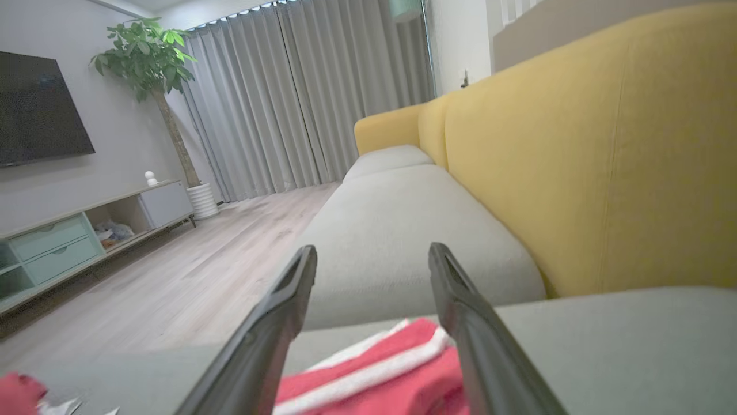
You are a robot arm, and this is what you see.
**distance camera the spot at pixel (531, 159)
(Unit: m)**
0.55

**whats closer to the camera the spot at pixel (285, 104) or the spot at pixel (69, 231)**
spot at pixel (69, 231)

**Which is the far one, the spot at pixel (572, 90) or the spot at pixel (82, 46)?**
spot at pixel (82, 46)

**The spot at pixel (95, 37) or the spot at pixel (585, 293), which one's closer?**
spot at pixel (585, 293)

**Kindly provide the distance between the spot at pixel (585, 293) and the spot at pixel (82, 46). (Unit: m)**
3.69

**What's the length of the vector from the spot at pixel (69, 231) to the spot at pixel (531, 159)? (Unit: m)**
2.51

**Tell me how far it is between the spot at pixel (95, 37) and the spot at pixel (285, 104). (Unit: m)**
1.76

